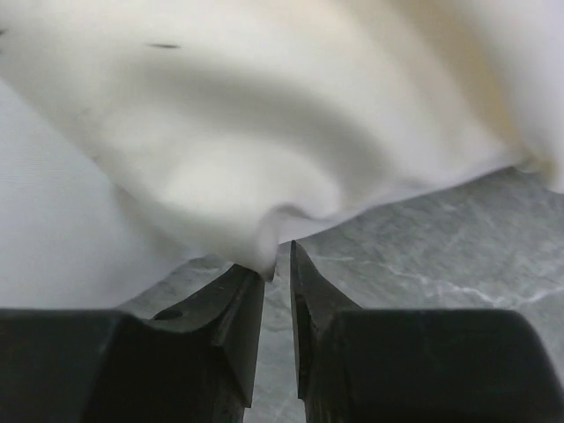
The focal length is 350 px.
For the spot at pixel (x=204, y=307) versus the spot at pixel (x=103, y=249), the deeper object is the spot at pixel (x=103, y=249).
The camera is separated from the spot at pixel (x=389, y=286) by twenty-nine centimetres.
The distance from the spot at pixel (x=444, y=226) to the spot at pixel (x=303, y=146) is nineteen centimetres.
